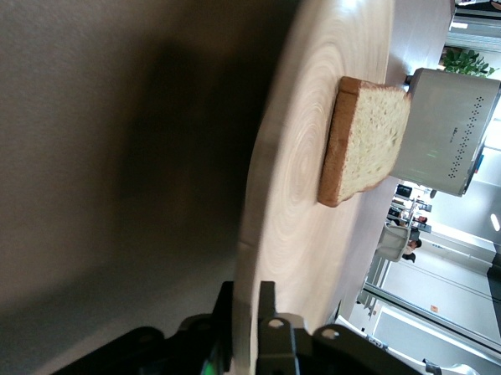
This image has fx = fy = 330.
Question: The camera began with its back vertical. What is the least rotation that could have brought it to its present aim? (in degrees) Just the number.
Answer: 28

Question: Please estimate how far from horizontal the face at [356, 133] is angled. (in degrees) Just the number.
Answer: 8

